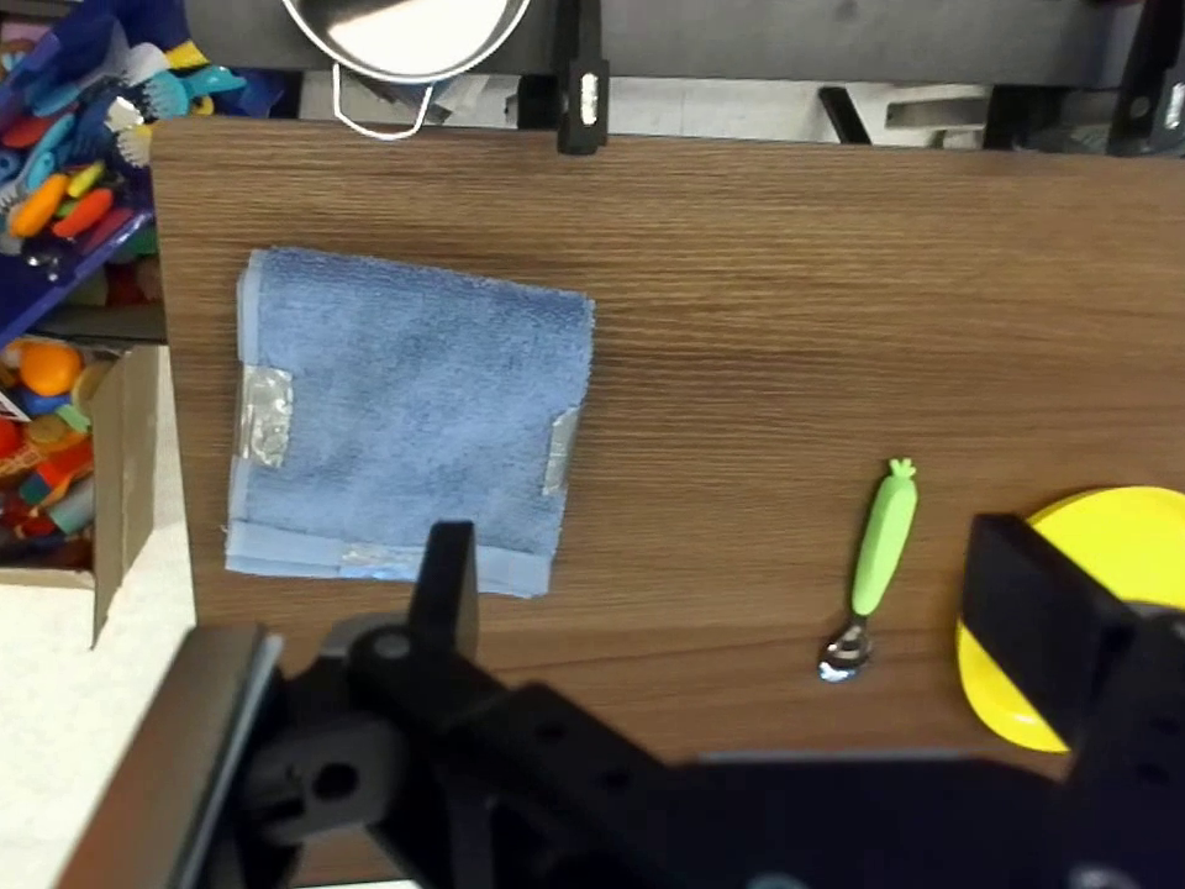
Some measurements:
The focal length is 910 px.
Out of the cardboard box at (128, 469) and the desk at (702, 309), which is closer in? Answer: desk
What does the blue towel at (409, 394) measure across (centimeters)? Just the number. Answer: 16
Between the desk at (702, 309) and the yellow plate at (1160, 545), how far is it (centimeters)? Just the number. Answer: 31
